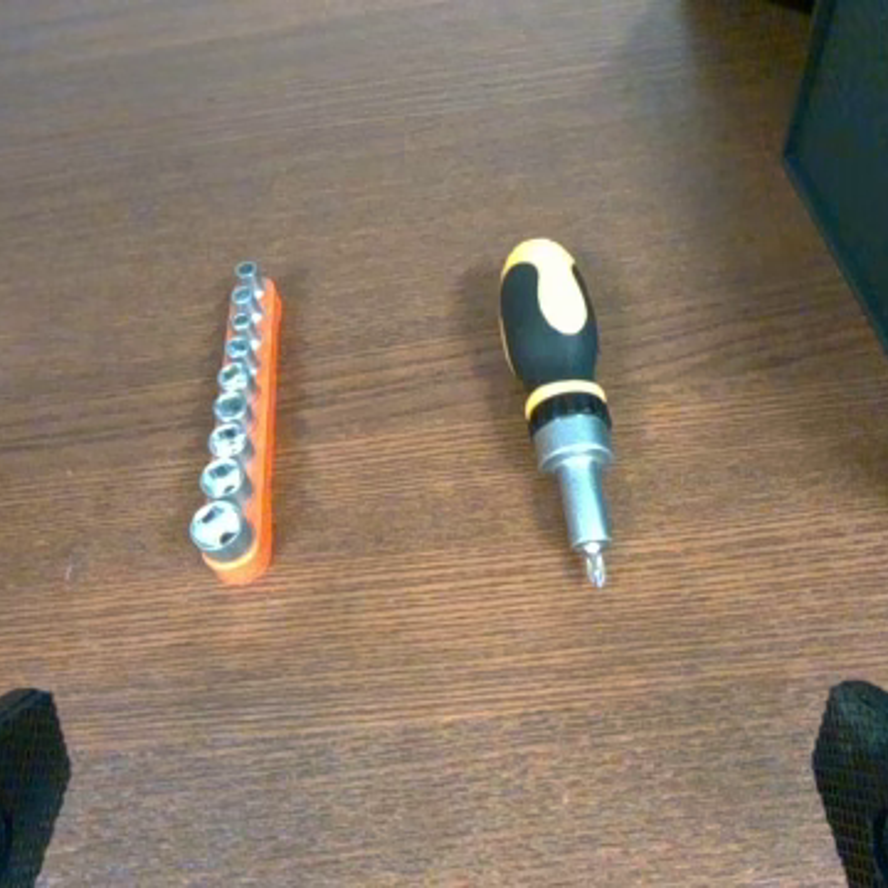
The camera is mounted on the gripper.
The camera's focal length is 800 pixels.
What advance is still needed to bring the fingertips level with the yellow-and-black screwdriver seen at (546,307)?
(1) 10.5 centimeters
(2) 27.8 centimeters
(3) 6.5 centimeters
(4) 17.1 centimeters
4

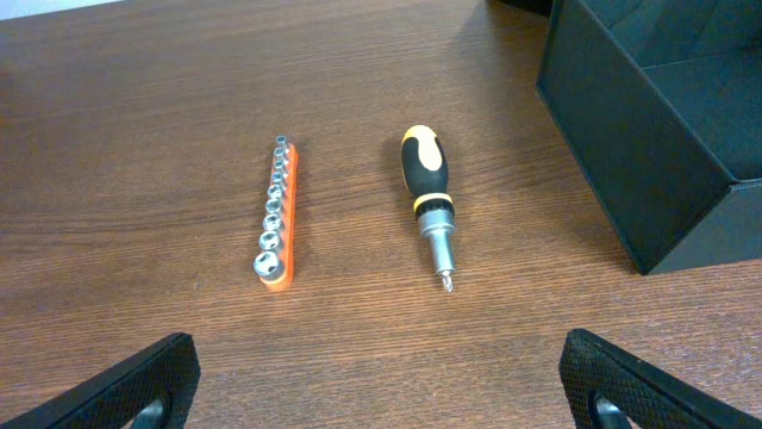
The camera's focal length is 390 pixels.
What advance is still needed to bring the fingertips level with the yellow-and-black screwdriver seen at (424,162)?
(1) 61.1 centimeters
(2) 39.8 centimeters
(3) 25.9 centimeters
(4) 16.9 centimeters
4

